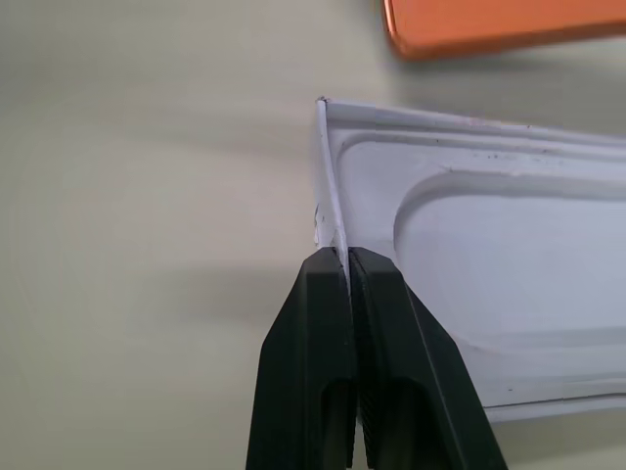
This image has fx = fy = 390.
For the point at (427, 167) and the point at (208, 143), which is farther from the camera?
Options: the point at (208, 143) | the point at (427, 167)
-> the point at (208, 143)
For the point at (537, 177) and the point at (345, 203), which is farther from the camera?
Options: the point at (345, 203) | the point at (537, 177)
-> the point at (537, 177)
For the point at (380, 302) and the point at (533, 407), which is farther from the camera?
Options: the point at (380, 302) | the point at (533, 407)
-> the point at (533, 407)
Need depth of the point at (325, 172) from the camera.
Options: 104mm | 57mm
-> 104mm
If I drew a straight line from the point at (345, 203) to the point at (208, 143), how long would it be?
Options: 46mm | 65mm | 32mm
-> 65mm
